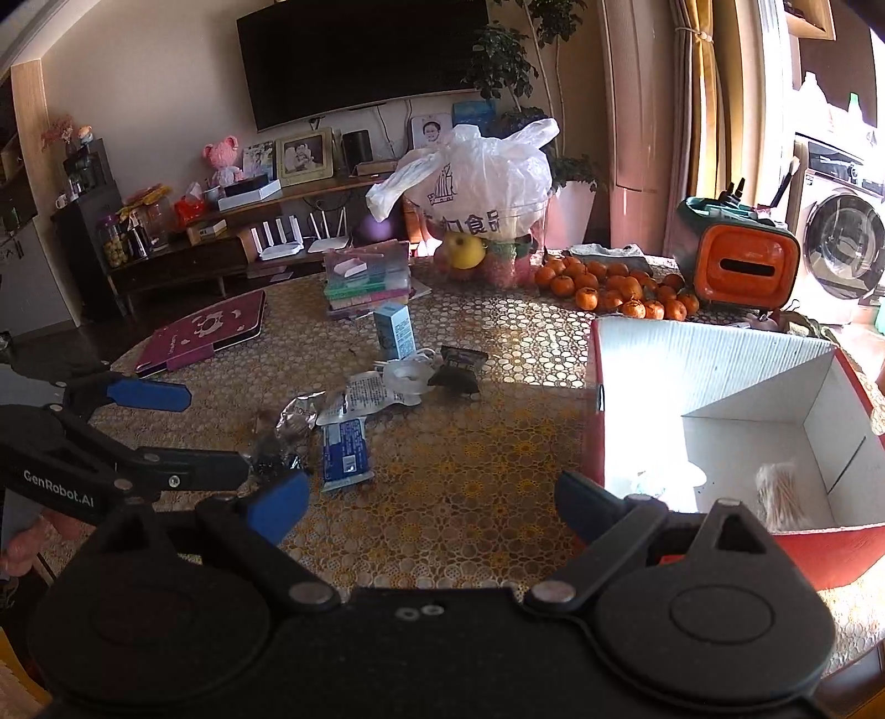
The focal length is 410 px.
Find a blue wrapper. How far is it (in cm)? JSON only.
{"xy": [344, 451], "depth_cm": 38.2}
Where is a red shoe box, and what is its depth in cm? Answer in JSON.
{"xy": [719, 364], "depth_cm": 32.3}
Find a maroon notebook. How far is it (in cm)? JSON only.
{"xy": [204, 332], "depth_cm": 62.4}
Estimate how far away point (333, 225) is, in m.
1.93
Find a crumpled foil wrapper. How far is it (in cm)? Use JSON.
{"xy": [295, 412], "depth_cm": 40.6}
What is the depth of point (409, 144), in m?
1.77
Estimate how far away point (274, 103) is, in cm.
159.7
